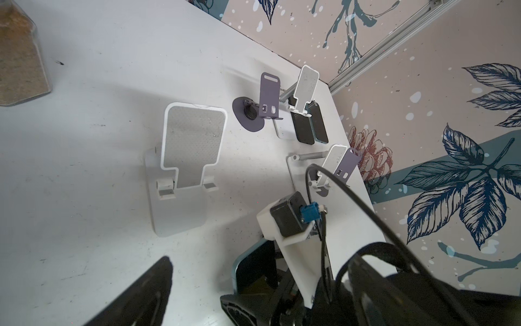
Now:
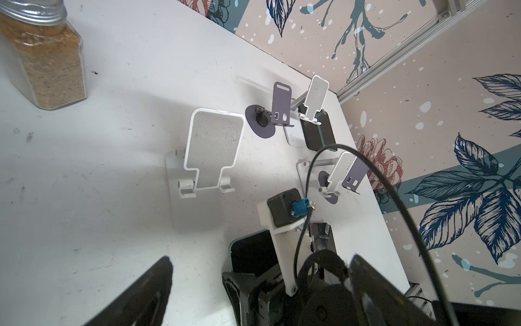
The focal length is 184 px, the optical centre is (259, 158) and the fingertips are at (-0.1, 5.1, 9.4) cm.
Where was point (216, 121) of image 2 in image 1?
[194, 116]
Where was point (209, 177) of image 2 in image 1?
[190, 176]
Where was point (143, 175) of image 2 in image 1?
[119, 175]
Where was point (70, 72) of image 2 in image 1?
[24, 62]
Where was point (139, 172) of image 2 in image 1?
[115, 172]
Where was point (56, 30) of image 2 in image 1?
[1, 13]
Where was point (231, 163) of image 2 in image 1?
[213, 160]
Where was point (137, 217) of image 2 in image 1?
[114, 220]
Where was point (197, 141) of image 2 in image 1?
[173, 138]
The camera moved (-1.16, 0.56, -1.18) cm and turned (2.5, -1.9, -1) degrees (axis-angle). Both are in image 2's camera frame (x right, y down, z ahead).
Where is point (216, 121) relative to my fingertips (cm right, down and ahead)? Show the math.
Match in image 1: (194, 116)
Lens distortion: small
With the camera's turn undone = (194, 116) rotated by (-2.5, 1.9, 1) degrees = (202, 124)
Parallax in x = 202 - 216 = -14 px
Pixels from centre = 202 - 259 = -57 px
Depth = (focal length * move right - pixels from centre * move ahead) / parallax = (184 * (-1.16) - (-57) * (-1.18)) / (-14) = (-213.44 - 67.26) / (-14) = -280.7 / (-14) = 20.1 cm
Right of the camera: about -4.7 cm
Down from the camera: about -3.8 cm
Offset = (right, down, depth) - fingertips = (-4.7, -3.8, 20.1) - (-0.1, 5.1, 9.4) = (-4.6, -8.9, 10.7) cm
Between the fingers? no
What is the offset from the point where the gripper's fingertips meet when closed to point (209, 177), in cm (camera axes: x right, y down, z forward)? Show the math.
Match in image 1: (190, 176)
Lens distortion: small
With the camera's turn undone = (190, 176) rotated by (-2.5, 1.9, 1) degrees = (196, 183)
Parallax in x = 196 - 209 = -13 px
Pixels from centre = 196 - 259 = -63 px
Depth = (focal length * move right - pixels from centre * move ahead) / parallax = (184 * (-1.16) - (-63) * (-1.18)) / (-13) = (-213.44 - 74.34) / (-13) = -287.78 / (-13) = 22.1 cm
Right of the camera: about -6.0 cm
Down from the camera: about 2.1 cm
Offset = (right, down, depth) - fingertips = (-6.0, 2.1, 22.1) - (-0.1, 5.1, 9.4) = (-5.9, -3.0, 12.7) cm
Between the fingers? no
